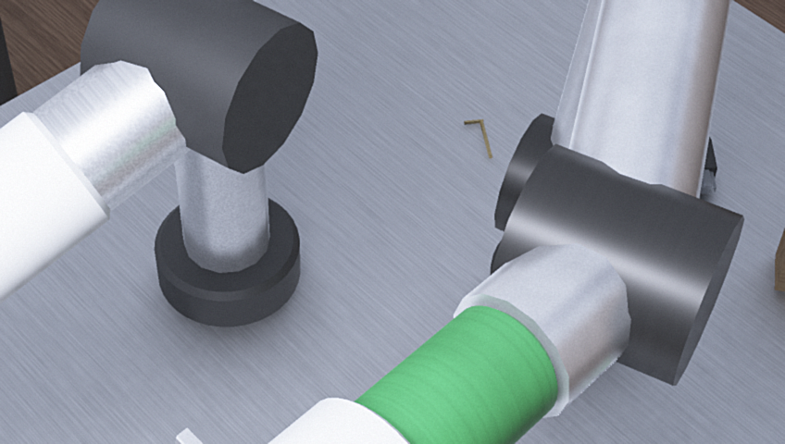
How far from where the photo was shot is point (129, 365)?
0.947 metres

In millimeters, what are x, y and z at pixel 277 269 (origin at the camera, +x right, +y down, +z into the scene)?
(-72, 30, 955)

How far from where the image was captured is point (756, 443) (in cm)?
92.3

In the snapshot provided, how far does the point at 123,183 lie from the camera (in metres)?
0.643

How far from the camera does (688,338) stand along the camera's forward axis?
0.592m

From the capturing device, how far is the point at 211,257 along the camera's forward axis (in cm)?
94.3

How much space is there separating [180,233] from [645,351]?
44.2 cm

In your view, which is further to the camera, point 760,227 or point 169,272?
point 760,227

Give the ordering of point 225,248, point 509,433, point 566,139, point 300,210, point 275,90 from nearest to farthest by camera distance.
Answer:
point 509,433
point 275,90
point 566,139
point 225,248
point 300,210

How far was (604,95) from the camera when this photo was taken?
0.650m

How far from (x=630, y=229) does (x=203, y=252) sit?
0.405 meters

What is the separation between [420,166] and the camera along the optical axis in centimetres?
106.3

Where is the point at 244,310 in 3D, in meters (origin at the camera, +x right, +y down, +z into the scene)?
(-0.093, 0.055, 0.953)

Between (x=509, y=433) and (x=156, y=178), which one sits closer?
(x=509, y=433)

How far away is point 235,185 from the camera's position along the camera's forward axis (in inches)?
35.18

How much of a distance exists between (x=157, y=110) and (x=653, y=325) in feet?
0.730

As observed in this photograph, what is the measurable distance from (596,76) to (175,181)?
453 mm
